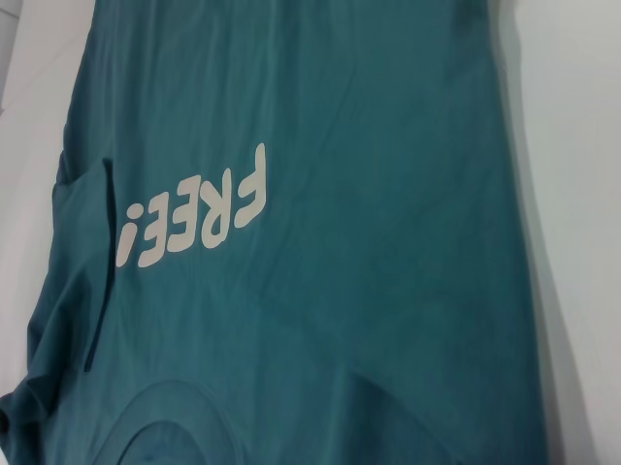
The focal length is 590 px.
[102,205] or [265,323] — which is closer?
[265,323]

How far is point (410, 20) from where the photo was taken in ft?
0.913

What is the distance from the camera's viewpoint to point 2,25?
0.999 meters

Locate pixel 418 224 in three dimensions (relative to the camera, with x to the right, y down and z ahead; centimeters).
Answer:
(4.3, -0.5, 24.8)

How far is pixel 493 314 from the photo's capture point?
216mm

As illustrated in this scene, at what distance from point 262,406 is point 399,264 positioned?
0.340 ft

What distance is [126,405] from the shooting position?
393mm

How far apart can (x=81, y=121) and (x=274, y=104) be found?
1.058ft

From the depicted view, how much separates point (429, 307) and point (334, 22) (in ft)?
0.577

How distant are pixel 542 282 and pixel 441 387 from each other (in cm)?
5.4

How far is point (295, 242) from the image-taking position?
0.305 metres

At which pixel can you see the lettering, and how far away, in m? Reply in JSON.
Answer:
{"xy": [188, 208], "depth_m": 0.402}

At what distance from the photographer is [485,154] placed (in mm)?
236

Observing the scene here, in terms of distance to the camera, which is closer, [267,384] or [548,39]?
[548,39]

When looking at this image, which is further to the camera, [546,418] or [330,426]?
[330,426]

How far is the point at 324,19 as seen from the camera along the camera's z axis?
1.095 feet

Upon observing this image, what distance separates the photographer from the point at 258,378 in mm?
299

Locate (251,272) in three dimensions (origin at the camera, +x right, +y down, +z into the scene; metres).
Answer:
(-0.036, 0.021, 0.327)
